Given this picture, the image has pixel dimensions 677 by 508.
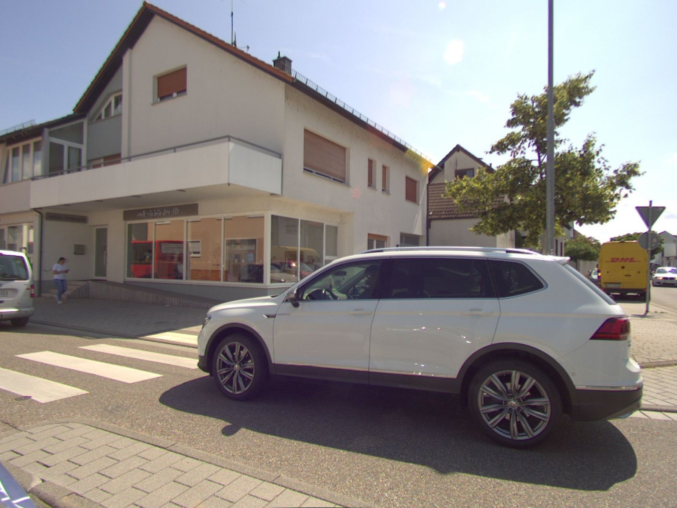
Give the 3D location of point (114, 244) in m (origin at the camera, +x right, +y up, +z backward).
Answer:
(-9.40, 0.37, -17.28)

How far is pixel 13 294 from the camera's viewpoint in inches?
353

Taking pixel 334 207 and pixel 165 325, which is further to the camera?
pixel 334 207

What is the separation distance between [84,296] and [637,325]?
58.4ft

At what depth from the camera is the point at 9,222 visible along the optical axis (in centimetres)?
1818

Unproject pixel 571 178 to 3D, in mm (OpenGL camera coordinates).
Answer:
(4071, 1280, -7568)

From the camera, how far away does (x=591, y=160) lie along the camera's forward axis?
763cm

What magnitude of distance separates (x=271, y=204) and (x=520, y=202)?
7190mm

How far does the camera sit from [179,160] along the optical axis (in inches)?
467

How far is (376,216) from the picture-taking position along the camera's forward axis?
18390 mm

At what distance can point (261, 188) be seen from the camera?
1202cm

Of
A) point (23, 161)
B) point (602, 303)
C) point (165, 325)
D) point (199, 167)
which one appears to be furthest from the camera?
point (23, 161)

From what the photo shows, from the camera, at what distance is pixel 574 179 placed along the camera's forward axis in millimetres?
7440

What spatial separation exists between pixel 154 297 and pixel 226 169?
5992mm

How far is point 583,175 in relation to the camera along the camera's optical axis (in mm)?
7668

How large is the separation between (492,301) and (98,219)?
1850 cm

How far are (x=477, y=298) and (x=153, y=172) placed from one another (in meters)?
11.4

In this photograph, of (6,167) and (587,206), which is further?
(6,167)

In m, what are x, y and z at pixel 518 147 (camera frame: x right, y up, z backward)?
(3.83, 2.20, -9.16)

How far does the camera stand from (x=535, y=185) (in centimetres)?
804

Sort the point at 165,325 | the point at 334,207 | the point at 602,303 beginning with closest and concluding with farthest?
the point at 602,303 < the point at 165,325 < the point at 334,207

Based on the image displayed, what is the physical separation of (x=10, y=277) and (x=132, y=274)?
25.8 ft

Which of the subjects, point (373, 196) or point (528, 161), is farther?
point (373, 196)
